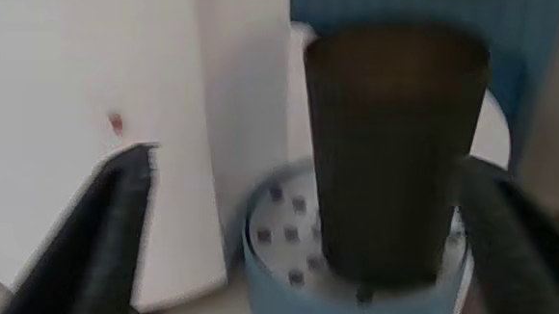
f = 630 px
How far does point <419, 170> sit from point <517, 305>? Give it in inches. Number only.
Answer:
6.7
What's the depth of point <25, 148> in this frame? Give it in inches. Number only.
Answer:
11.6
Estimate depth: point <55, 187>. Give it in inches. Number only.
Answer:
12.1
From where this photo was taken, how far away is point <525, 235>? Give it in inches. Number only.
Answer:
4.6
